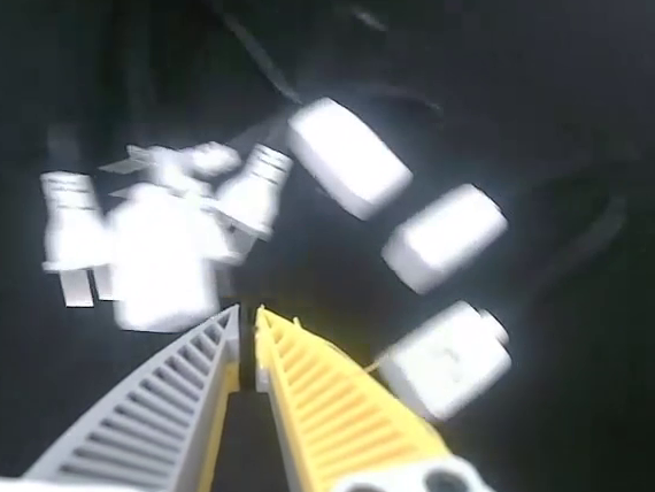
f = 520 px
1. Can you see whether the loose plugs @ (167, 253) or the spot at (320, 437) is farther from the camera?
loose plugs @ (167, 253)
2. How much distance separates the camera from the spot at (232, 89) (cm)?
26
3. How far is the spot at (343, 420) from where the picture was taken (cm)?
9
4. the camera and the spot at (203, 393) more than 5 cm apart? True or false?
True
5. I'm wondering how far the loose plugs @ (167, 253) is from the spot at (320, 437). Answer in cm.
13
